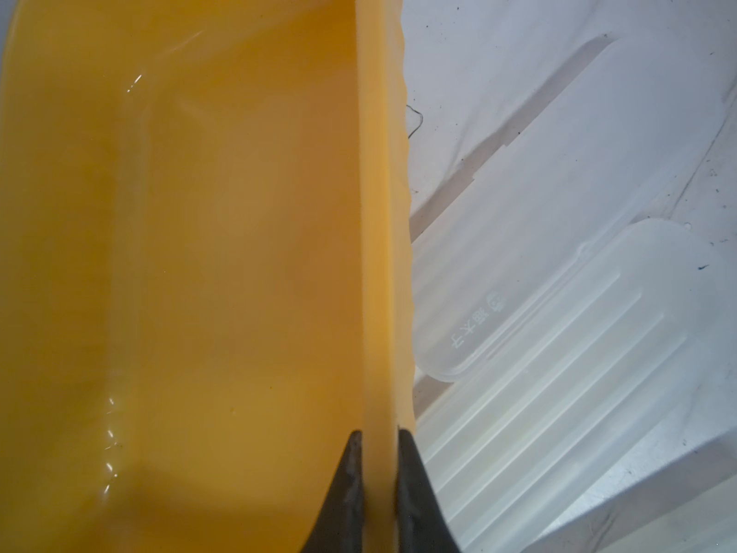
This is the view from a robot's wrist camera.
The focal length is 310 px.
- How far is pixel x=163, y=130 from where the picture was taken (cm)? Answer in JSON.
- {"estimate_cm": 17.9}
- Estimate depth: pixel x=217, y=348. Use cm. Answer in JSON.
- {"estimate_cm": 16.5}
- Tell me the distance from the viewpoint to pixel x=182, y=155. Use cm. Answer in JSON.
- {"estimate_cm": 17.4}
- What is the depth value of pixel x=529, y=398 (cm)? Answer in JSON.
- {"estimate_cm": 17.0}
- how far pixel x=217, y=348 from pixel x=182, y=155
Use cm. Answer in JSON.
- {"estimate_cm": 10.0}
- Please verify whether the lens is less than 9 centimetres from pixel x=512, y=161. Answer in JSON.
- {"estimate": false}
